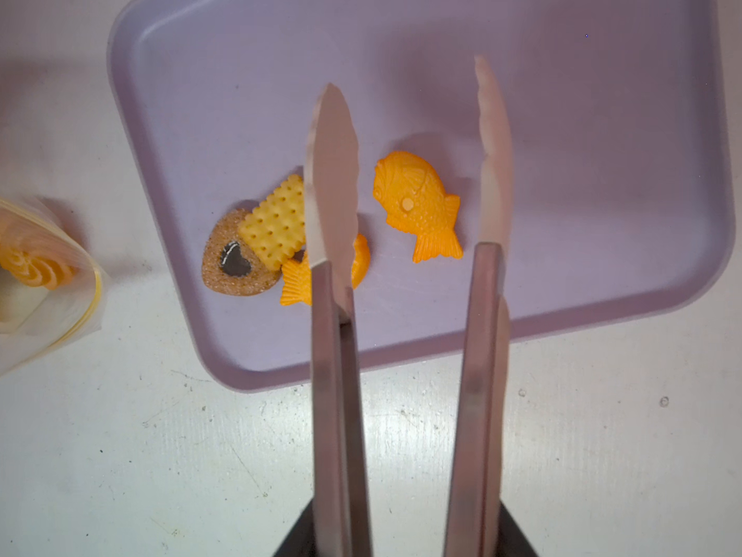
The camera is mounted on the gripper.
<question>From the fingertips, how would one move along the gripper's axes to arrive at the lilac tray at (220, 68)?</question>
<answer>left 11.8 cm, up 11.7 cm and forward 19.0 cm</answer>
<question>Looking at the image, how far left or right of the fingertips is the orange fish cookie at (422, 210)?</question>
<answer>right 0.5 cm</answer>
<question>tcp to the orange fish cookie at (422, 210) along the approach axis, how far</question>
<answer>13.7 cm</answer>
